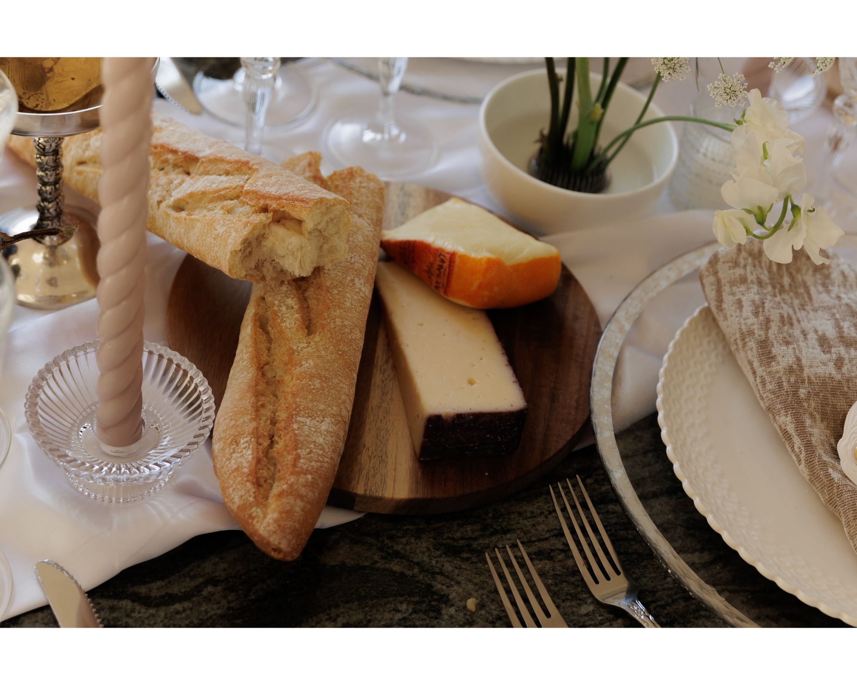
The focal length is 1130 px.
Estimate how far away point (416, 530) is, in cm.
65.2
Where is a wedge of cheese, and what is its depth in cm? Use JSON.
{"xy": [449, 371], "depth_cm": 67.9}
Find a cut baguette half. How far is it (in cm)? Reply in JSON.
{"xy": [222, 202], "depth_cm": 68.7}
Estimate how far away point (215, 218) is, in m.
0.67
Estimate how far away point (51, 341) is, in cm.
69.4
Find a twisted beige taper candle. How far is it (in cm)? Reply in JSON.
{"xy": [122, 245], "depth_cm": 50.4}
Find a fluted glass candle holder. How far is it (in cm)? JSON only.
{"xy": [161, 420], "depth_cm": 63.0}
